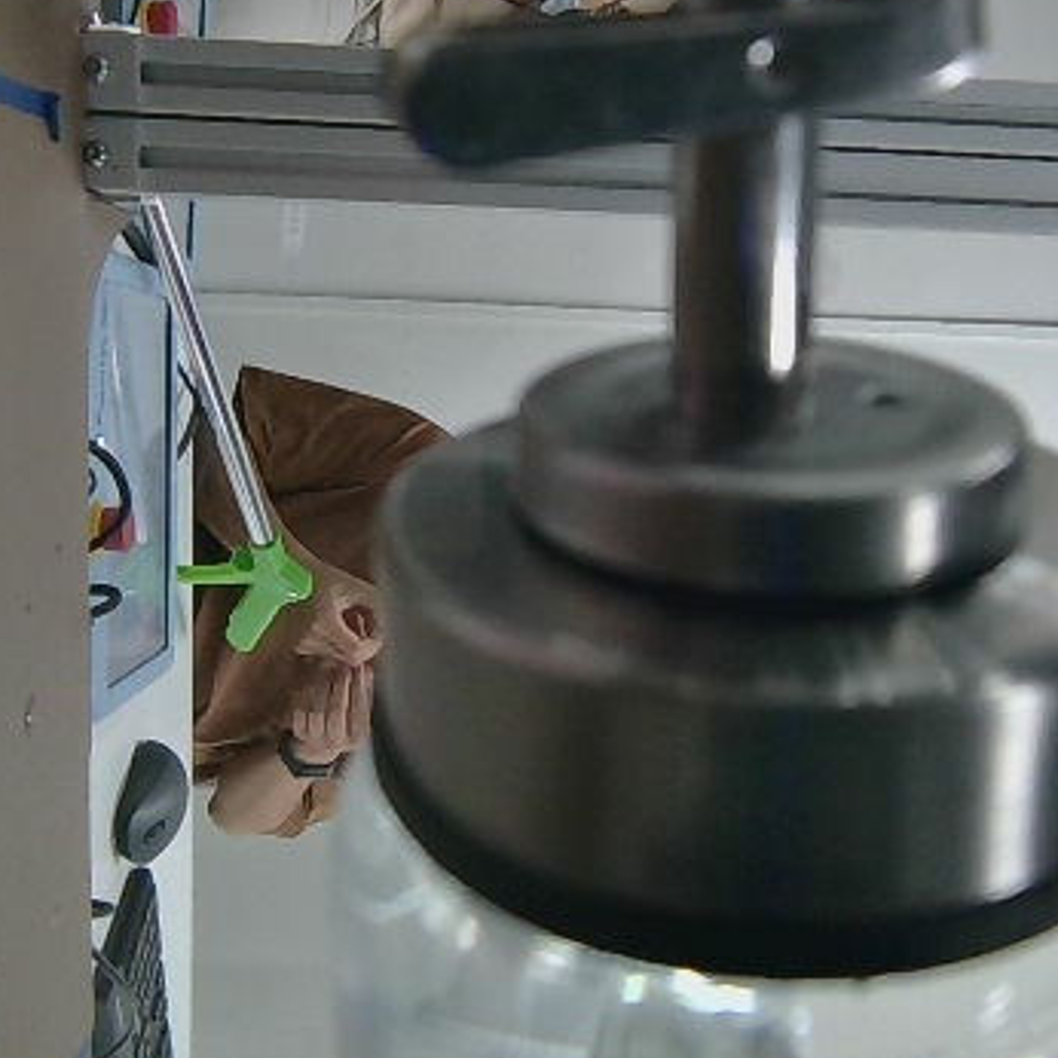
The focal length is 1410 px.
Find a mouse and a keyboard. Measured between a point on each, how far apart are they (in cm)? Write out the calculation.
Mouse: at (151, 805), depth ≈ 107.6 cm
Keyboard: at (129, 995), depth ≈ 103.9 cm
Offset in the image plane ≈ 13.1 cm
Depth offset = 107.6 − 103.9 = 3.7 cm
Total distance = √(offset in the image plane² + depth offset²) = √(13.1² + 3.7²) = 13.6 cm
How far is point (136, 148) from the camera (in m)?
0.552
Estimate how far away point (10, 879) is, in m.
0.519
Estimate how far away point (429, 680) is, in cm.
22.2
